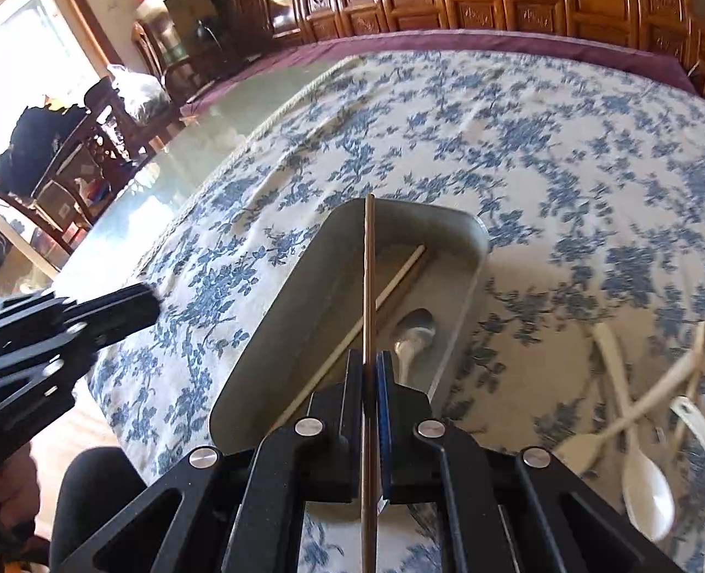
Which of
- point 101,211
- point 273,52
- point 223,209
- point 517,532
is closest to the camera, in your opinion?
point 517,532

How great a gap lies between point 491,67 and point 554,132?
23.1 centimetres

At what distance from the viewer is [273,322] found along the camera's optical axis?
22.8 centimetres

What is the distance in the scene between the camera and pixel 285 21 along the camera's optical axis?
129.8cm

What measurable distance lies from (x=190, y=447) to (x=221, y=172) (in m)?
0.409

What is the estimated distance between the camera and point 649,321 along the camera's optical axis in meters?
0.177

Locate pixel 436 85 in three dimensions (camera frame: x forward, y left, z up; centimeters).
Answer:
(44.8, -12.8, 31.3)

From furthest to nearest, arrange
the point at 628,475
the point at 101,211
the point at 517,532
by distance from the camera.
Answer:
the point at 101,211 → the point at 628,475 → the point at 517,532

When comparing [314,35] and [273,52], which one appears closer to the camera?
[314,35]

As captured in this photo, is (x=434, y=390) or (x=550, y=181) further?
(x=550, y=181)

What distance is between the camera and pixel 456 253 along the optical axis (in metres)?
0.256

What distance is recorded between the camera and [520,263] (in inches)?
9.55

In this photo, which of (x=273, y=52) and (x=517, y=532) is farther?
(x=273, y=52)

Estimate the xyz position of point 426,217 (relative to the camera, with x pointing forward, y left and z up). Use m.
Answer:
(0.243, -0.055, 0.051)

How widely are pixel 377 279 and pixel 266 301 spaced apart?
0.346ft

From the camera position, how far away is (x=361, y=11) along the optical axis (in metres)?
1.079

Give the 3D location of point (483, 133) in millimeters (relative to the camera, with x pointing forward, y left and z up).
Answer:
(345, -152, 178)

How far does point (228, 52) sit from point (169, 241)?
62.31 inches

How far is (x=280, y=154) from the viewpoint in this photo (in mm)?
456

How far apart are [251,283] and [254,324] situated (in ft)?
0.158

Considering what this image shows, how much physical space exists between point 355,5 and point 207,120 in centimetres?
94.0

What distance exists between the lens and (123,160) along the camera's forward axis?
101.5 cm

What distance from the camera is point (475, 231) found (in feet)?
0.712
